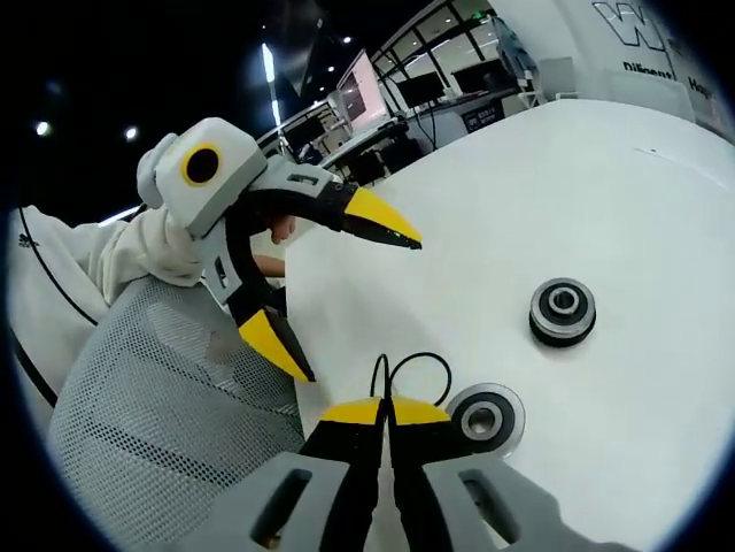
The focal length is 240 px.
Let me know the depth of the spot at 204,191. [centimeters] 12.1 cm
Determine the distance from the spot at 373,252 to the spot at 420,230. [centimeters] 6.3 cm
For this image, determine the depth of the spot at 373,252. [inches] 11.7 in
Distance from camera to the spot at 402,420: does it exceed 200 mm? no
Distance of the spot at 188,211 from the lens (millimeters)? 119 mm
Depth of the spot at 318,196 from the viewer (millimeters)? 139 mm
